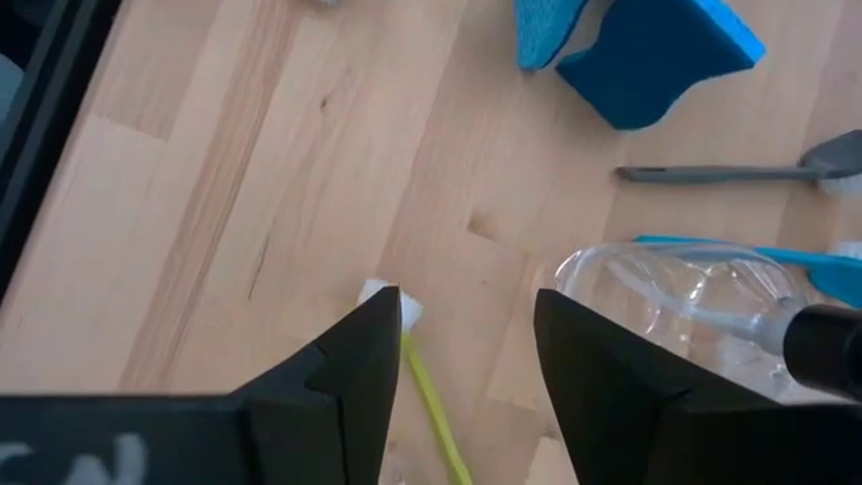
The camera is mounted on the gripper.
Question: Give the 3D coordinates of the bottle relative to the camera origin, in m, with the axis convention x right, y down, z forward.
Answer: (0.120, 0.025, 0.189)

